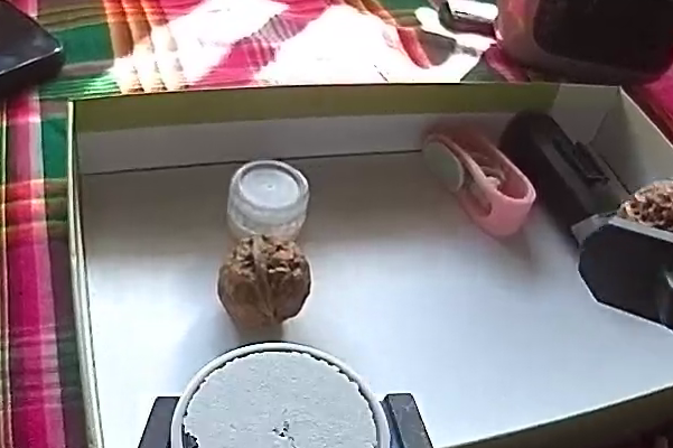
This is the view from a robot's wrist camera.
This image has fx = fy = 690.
If x-coordinates increased from the right edge toward the left edge, would the pink clip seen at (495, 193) have a higher x-coordinate than the wrinkled brown walnut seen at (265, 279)?
[A] yes [B] no
Answer: [B]
If the frame were rotated by two half-turns, where would the pink clip sit relative to the wrinkled brown walnut, left or right?
[A] right [B] left
Answer: [A]
